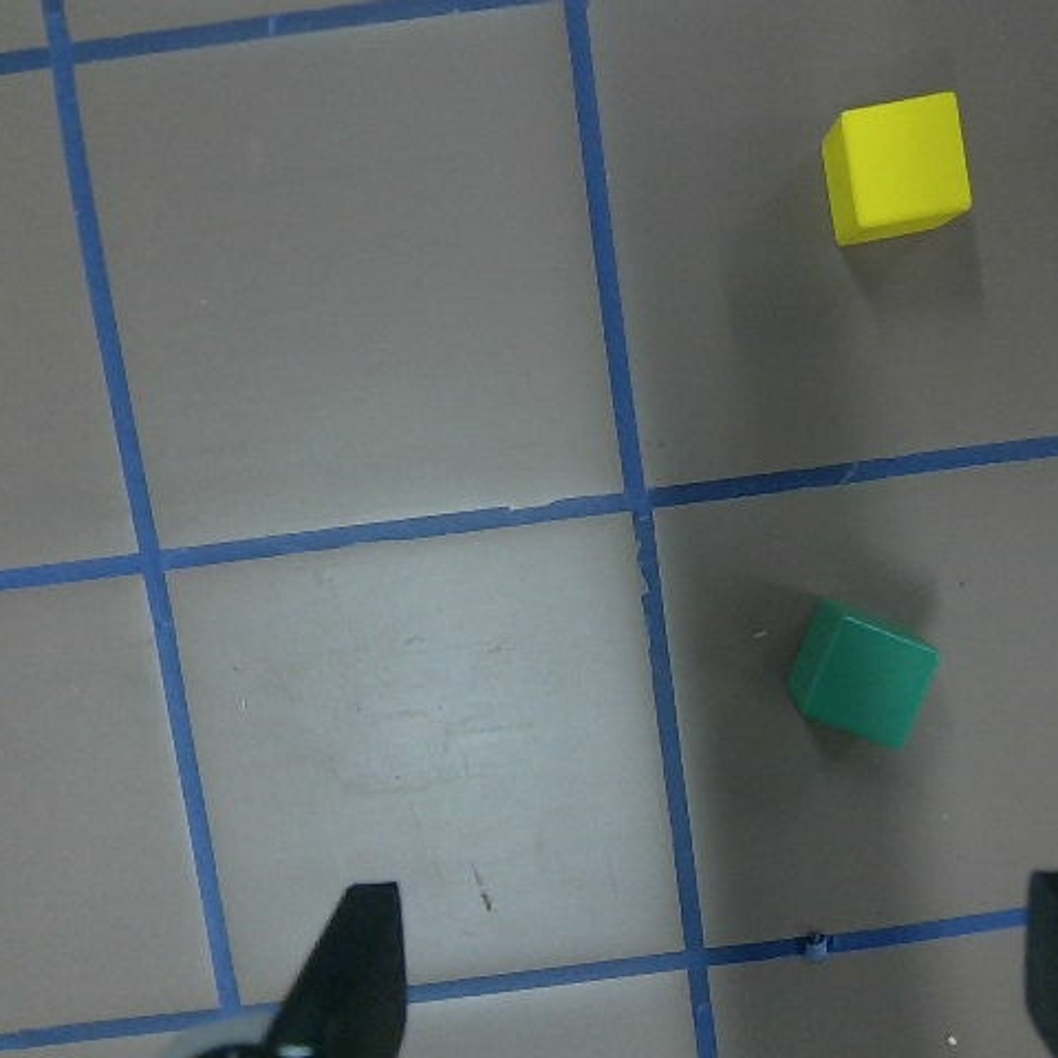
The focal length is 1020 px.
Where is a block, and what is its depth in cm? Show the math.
Position in the image: (893, 155)
Edges: (827, 181), (964, 157)
Span in the image = sqrt((964 - 827)**2 + (181 - 157)**2) = 139 px
Actual span ~ 5.8 cm
Distance = focal length * actual span / span in the image = 1020 * 5.8 / 139 = 42.6 cm
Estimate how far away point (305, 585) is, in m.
0.499
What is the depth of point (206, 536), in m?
0.495
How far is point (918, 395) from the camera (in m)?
0.492
